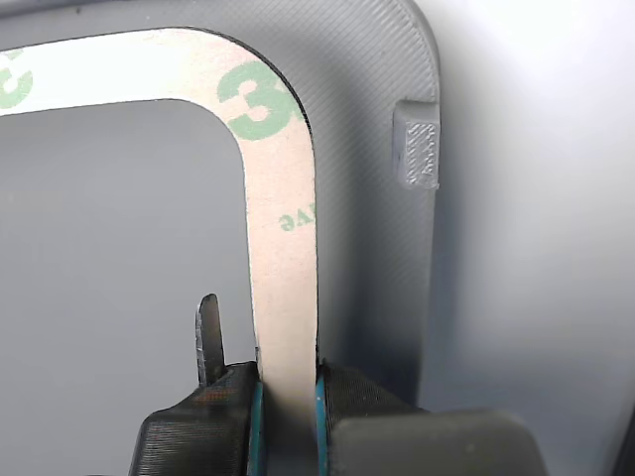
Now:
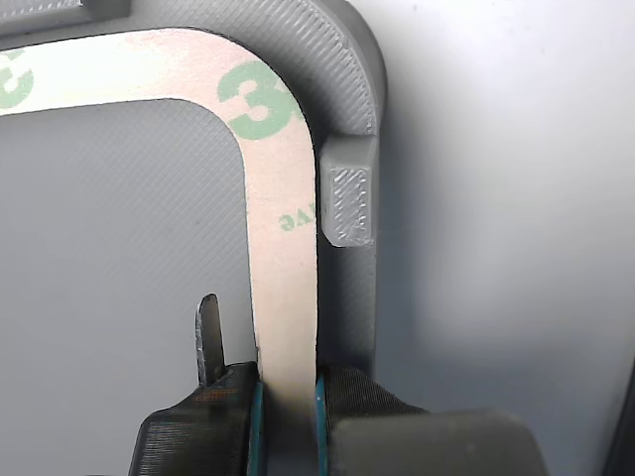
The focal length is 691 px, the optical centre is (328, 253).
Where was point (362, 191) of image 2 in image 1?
[431, 142]
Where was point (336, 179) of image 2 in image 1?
[410, 131]
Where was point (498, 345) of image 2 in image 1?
[532, 312]
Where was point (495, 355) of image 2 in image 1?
[529, 321]
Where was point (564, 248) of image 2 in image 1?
[592, 223]
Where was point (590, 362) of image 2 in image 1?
[615, 332]
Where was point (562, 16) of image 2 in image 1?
[593, 14]
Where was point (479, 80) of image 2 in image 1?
[521, 68]
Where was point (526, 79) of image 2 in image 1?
[561, 69]
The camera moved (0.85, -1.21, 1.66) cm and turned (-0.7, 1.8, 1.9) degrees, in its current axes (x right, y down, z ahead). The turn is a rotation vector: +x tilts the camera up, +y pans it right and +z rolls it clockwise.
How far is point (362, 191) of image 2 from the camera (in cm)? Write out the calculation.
Same point in image 1: (431, 142)
Lens distortion: small
Corrected for the turn = (431, 142) rotated by (0.7, -1.8, -1.9) degrees = (405, 131)
Disparity in y = 131 − 191 = -60 px
Pixels from centre = 131 − 253 = -122 px
Depth = (focal length × move down − pixels from centre × move ahead) / disparity = (691 × (-1.21) − (-122) × 1.66) / (-60) = (-836.11 − (-202.52)) / (-60) = -633.59 / (-60) = 10.6 cm
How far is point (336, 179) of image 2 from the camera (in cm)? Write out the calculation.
Same point in image 1: (410, 131)
Lens distortion: small
Corrected for the turn = (410, 131) rotated by (0.7, -1.8, -1.9) degrees = (384, 120)
Disparity in y = 120 − 179 = -59 px
Pixels from centre = 120 − 253 = -133 px
Depth = (focal length × move down − pixels from centre × move ahead) / disparity = (691 × (-1.21) − (-133) × 1.66) / (-59) = (-836.11 − (-220.78)) / (-59) = -615.33 / (-59) = 10.4 cm
